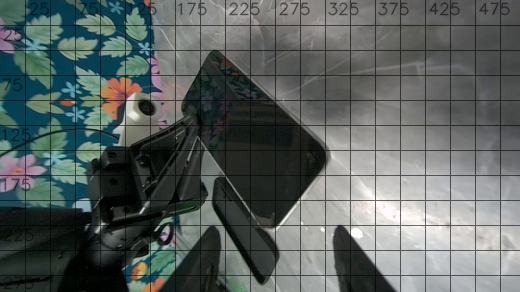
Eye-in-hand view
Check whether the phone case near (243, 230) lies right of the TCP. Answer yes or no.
No.
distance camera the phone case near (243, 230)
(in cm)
31
